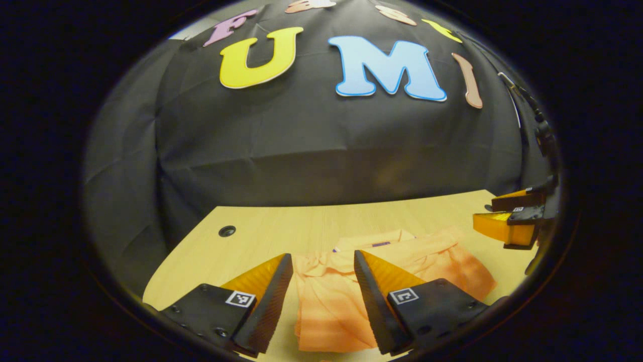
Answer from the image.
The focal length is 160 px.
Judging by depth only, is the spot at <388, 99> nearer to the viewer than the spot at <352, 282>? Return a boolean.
false
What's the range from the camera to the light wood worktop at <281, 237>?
~354 mm
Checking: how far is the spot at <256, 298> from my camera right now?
~67 mm
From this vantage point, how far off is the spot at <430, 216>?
~358 mm
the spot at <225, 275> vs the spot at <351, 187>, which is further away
the spot at <351, 187>
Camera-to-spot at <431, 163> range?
~417 mm
